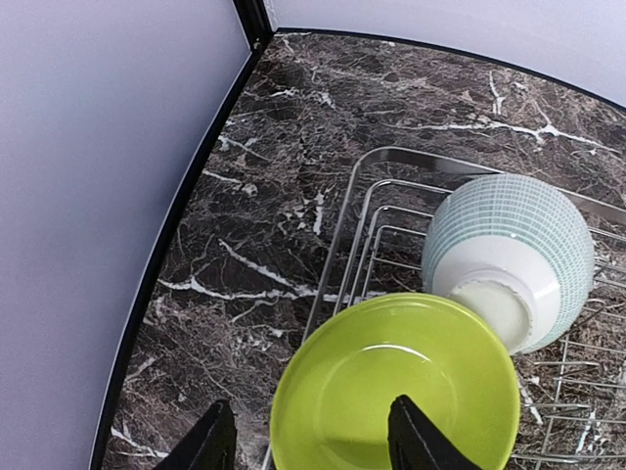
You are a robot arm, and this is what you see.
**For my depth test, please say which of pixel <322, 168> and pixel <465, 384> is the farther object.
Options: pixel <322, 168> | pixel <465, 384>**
pixel <322, 168>

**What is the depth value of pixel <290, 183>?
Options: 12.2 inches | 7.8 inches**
12.2 inches

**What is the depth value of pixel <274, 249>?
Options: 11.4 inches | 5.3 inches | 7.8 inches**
11.4 inches

